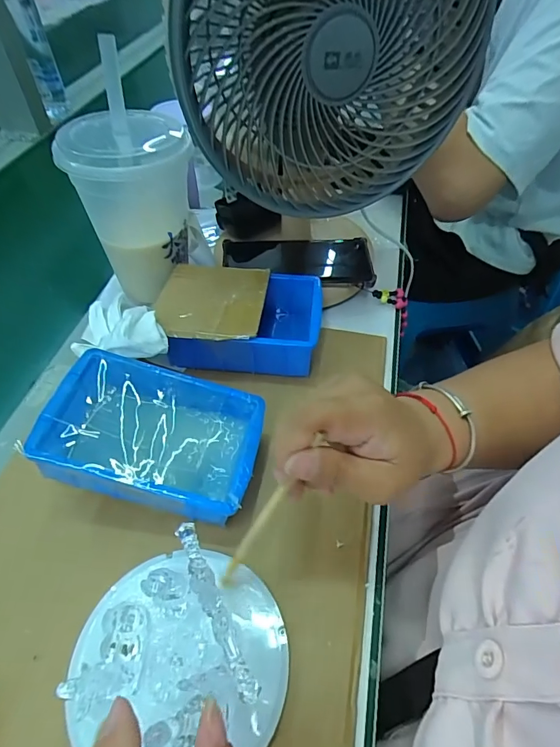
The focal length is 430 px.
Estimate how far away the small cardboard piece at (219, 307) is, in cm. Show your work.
Edges: (156, 300), (263, 307)
True size ≈ 10.0 cm
Size in the image = sqrt((263 - 156)^2 + (307 - 300)^2) = 107 px
Distance = focal length * true size / size in the image = 430 * 10.0 / 107 = 40.2 cm
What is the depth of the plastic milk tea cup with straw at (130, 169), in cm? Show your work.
Edges: (100, 34), (147, 305)
True size ≈ 26.2 cm
Size in the image = sqrt((147 - 100)^2 + (305 - 34)^2) = 275 px
Distance = focal length * true size / size in the image = 430 * 26.2 / 275 = 41.0 cm
